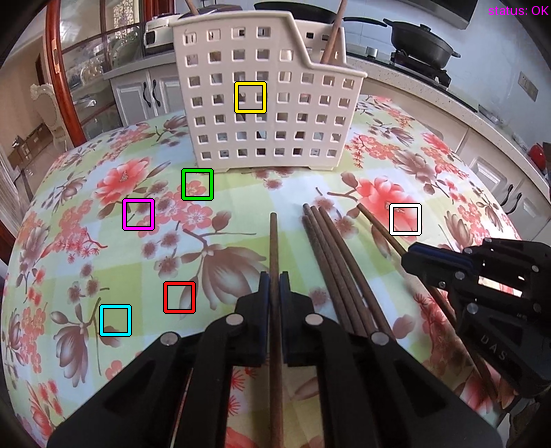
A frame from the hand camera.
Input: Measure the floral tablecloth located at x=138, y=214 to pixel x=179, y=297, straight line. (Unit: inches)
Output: About 3.7 inches, straight-line.
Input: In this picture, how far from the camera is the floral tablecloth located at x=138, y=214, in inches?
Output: 6.6 inches.
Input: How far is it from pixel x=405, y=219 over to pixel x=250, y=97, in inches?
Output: Approximately 6.9 inches.
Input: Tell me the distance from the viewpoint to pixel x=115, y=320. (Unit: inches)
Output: I'd estimate 4.3 inches.
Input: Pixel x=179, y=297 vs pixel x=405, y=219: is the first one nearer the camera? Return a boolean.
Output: True
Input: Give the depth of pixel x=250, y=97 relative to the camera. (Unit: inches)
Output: It's about 5.5 inches away.
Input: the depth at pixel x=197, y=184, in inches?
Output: It's about 7.5 inches away.
